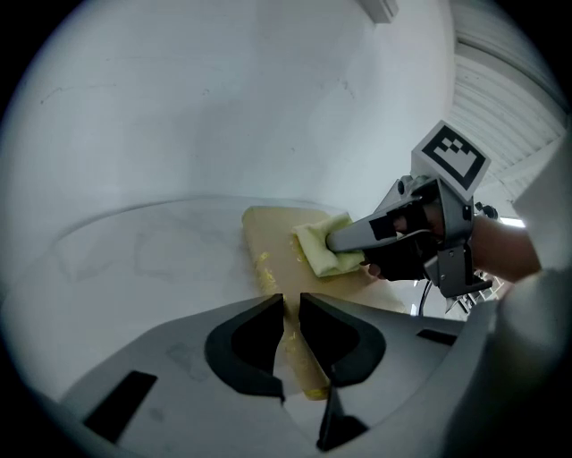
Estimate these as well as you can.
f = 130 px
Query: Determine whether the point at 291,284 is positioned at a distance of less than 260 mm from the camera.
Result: yep
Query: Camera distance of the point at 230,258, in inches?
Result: 6.3 in
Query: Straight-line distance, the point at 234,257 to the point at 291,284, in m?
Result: 0.084 m
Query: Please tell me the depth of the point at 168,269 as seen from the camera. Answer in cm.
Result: 11.3 cm
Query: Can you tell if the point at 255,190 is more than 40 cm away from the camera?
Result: nope
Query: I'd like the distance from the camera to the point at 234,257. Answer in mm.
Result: 164 mm
